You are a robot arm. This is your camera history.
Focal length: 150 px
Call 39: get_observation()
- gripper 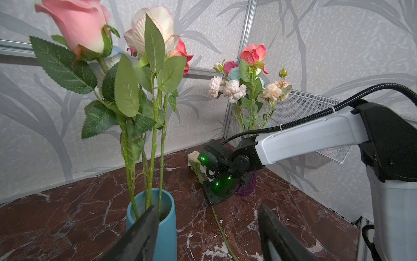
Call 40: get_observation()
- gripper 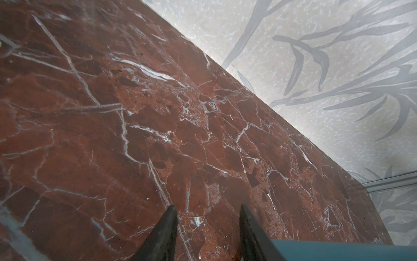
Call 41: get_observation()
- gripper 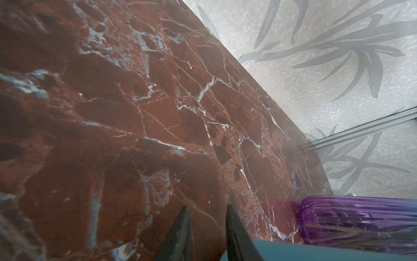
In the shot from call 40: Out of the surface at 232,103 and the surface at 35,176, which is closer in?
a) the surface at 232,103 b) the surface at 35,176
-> b
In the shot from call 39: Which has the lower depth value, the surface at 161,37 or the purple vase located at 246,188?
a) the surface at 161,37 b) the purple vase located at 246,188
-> a
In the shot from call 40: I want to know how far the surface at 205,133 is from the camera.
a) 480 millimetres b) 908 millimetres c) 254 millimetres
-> c
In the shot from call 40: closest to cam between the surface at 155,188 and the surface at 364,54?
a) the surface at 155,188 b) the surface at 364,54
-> a
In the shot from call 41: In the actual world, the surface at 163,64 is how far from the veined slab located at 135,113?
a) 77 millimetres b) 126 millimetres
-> a
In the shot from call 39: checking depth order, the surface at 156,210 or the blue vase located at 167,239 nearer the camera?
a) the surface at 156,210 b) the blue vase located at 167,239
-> a
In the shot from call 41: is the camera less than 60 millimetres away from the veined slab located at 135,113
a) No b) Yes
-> a
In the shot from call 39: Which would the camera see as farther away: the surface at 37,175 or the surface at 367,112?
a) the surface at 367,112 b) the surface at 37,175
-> b
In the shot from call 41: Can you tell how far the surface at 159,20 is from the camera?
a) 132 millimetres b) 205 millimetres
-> b
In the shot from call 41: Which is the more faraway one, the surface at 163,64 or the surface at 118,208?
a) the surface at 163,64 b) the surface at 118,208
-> a
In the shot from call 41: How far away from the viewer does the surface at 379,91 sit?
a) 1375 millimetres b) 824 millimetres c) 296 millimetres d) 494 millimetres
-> d
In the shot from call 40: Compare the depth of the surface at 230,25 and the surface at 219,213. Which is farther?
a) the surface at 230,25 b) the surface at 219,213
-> a
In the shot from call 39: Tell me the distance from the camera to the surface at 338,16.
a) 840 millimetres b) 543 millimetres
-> b
